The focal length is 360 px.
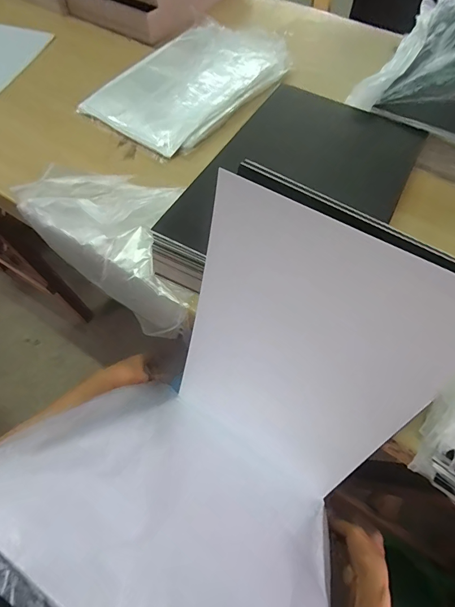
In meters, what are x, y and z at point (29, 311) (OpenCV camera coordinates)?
(-0.865, 0.034, 1.553)

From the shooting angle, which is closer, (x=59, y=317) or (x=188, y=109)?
(x=188, y=109)

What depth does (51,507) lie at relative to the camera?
21.7 cm

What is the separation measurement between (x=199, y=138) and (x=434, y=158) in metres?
0.382

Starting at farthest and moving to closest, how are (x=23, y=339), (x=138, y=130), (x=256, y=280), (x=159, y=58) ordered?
(x=23, y=339)
(x=159, y=58)
(x=138, y=130)
(x=256, y=280)

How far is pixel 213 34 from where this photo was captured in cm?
76.6

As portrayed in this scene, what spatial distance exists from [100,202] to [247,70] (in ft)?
1.394

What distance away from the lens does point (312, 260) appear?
460 millimetres

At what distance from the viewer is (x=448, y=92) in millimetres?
540

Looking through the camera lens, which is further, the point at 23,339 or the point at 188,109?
the point at 23,339

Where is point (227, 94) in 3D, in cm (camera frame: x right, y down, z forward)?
(0.0, -39.4, 66.8)

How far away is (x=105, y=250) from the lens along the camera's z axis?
500 millimetres

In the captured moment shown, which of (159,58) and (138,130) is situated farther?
(159,58)

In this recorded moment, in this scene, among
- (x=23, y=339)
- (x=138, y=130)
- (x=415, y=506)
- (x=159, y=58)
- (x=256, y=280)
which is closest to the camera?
(x=256, y=280)

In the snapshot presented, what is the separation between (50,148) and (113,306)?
804 mm

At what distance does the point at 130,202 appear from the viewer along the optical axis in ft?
1.704

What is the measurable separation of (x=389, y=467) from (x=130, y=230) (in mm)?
670

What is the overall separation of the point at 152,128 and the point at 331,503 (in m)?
0.714

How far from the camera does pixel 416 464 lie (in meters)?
0.367

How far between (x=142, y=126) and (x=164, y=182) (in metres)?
0.147

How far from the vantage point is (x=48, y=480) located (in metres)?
0.233

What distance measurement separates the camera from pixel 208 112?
25.27 inches

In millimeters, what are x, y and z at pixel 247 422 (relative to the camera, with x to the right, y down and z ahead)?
(27, 162, 486)
